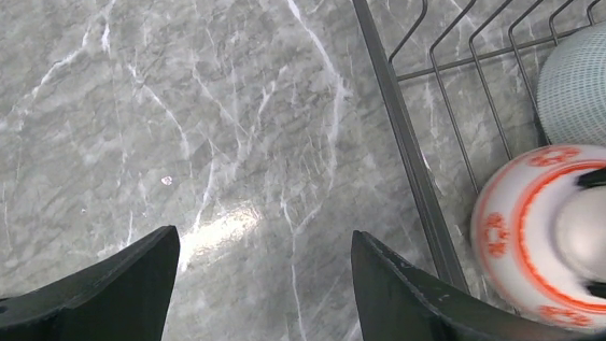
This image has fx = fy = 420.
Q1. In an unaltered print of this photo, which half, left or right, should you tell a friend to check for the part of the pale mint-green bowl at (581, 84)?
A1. right

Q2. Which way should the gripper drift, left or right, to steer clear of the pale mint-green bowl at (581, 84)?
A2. left

